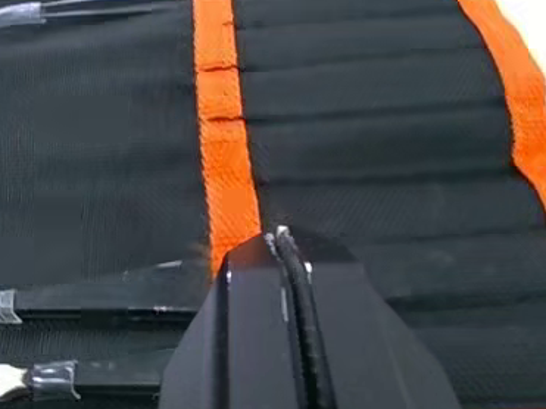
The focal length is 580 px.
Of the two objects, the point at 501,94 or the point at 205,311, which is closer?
the point at 205,311

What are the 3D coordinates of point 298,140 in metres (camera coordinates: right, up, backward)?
(0.005, 0.014, -0.130)

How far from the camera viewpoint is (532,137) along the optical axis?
0.425ft

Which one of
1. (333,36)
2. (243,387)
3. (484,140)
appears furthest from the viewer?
(333,36)

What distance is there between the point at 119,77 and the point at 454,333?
0.098 m

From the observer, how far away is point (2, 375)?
3.83 inches

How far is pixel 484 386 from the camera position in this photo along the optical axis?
3.86 inches

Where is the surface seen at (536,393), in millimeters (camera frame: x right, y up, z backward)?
(43, -31, -97)

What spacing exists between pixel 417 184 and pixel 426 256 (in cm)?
1.7

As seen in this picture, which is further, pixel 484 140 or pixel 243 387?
pixel 484 140

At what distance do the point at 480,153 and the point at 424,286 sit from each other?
0.117 ft

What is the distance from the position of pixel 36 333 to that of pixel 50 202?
1.19 inches

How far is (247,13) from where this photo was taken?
0.518 feet

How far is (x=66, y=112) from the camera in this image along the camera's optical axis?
13.7 centimetres

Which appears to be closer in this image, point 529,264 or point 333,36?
point 529,264

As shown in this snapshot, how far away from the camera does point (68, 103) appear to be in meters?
0.139

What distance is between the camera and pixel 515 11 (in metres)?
0.158

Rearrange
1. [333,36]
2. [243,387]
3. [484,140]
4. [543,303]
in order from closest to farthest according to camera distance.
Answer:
1. [243,387]
2. [543,303]
3. [484,140]
4. [333,36]

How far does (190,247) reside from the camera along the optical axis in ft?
0.375

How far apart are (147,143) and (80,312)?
0.142 feet

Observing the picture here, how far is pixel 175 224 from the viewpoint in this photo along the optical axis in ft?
0.387

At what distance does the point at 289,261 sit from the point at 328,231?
3.4 centimetres

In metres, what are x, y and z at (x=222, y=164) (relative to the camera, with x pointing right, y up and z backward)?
(-0.011, 0.009, -0.126)
